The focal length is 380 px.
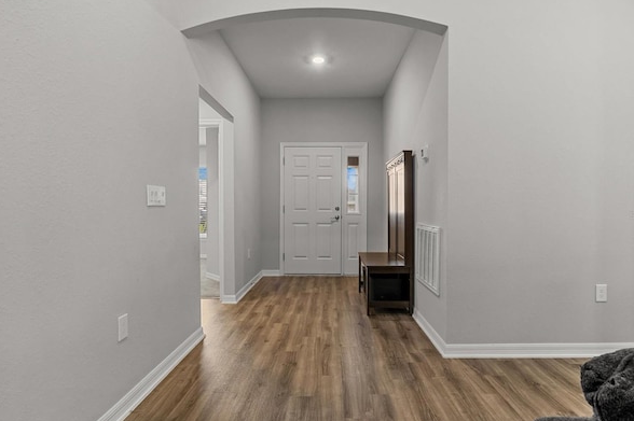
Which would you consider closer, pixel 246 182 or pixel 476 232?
pixel 476 232

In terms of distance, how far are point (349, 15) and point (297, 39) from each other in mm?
1247

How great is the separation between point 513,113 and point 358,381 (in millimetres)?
2051

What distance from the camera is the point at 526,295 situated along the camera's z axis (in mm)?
2656

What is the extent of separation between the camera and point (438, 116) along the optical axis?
2.91m

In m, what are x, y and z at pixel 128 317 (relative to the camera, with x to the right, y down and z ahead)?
(-0.98, 0.55, 2.01)

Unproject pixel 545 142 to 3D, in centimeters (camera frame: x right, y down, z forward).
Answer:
(157, -47, 263)

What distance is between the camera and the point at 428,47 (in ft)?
10.5

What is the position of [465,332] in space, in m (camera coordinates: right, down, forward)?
(1.03, 0.85, 2.66)

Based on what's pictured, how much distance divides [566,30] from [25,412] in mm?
3575

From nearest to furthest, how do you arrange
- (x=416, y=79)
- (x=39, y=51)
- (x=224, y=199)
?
(x=39, y=51)
(x=416, y=79)
(x=224, y=199)

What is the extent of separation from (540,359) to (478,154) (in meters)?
1.47

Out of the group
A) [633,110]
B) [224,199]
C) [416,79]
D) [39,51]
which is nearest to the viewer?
[39,51]

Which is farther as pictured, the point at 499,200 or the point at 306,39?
the point at 306,39

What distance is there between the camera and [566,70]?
8.62 feet

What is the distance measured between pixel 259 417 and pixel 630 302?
261cm

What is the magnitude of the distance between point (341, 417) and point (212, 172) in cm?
441

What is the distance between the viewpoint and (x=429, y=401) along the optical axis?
204 cm

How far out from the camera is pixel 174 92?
260 centimetres

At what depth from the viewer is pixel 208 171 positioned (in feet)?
18.5

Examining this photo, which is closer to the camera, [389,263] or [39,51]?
[39,51]

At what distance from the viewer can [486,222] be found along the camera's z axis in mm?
2651

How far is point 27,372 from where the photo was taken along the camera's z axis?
52.8 inches
